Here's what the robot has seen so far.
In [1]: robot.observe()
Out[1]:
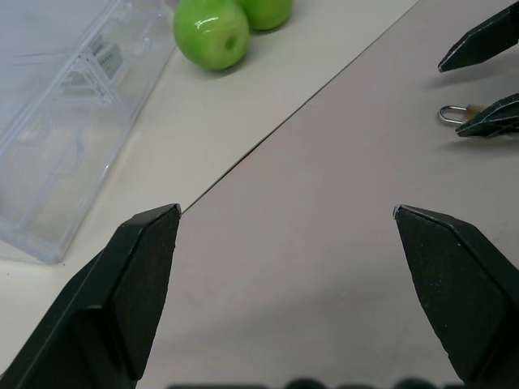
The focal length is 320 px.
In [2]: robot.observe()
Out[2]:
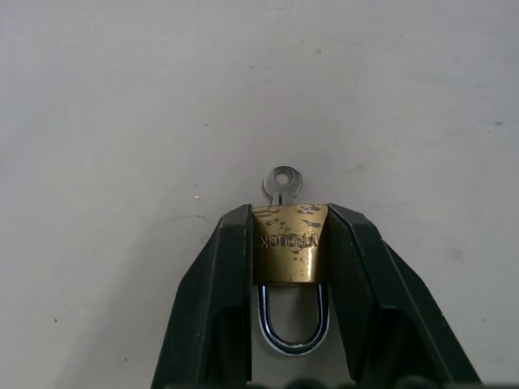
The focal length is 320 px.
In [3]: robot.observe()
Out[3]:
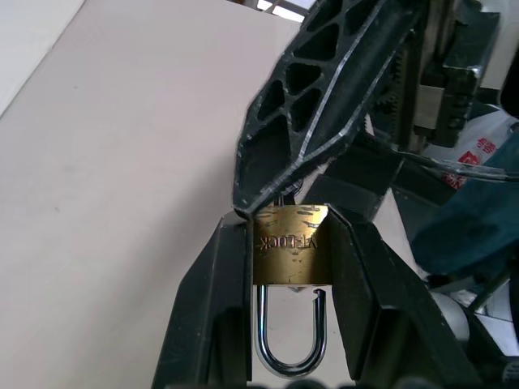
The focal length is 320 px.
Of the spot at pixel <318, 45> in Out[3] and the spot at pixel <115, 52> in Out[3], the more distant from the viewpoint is the spot at pixel <115, 52> in Out[3].
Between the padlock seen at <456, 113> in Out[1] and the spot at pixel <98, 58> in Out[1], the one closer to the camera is the padlock seen at <456, 113> in Out[1].
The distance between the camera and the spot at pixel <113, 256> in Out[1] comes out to 7 centimeters.
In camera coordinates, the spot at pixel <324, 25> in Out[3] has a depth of 8 centimeters.
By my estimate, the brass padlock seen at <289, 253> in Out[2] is 8 centimeters from the camera.
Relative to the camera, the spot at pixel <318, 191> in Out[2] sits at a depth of 10 centimeters.
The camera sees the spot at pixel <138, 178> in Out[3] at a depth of 27 centimeters.
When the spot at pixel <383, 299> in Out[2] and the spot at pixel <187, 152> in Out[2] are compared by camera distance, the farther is the spot at pixel <187, 152> in Out[2].
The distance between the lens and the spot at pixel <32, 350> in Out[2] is 8 centimeters.
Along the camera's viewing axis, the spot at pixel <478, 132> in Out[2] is 11 centimeters out.
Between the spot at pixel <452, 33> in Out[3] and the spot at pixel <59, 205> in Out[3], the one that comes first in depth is the spot at pixel <452, 33> in Out[3].
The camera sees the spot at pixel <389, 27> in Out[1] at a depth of 33 centimeters.
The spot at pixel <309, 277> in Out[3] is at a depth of 9 centimeters.
